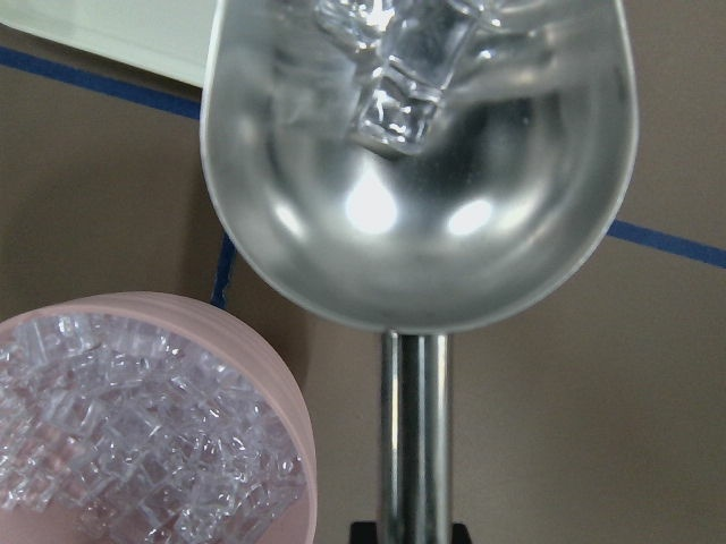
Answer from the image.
the surface at (210,433) depth value: 30.1 cm
the surface at (480,350) or the surface at (413,504) farther away: the surface at (480,350)
the surface at (170,489) camera range: 31.5 cm
lens-to-surface at (649,339) distance: 31.4 cm
range to the surface at (663,427): 33.2 cm
direct distance the surface at (210,433)–the surface at (170,489): 4.9 cm
